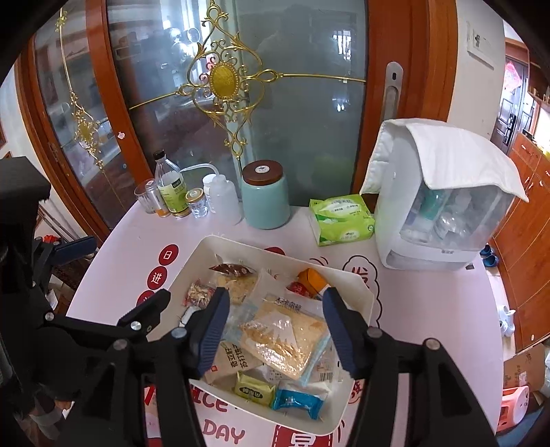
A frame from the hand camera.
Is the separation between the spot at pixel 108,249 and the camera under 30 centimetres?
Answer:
No.
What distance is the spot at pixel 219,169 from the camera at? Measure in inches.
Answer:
Close to 21.0 inches.
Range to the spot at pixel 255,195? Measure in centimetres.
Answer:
Roughly 42.9 centimetres from the viewpoint.
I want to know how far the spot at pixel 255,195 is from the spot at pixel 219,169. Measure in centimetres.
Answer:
I get 18.1 centimetres.
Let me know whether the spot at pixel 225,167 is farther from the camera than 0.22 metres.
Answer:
Yes.
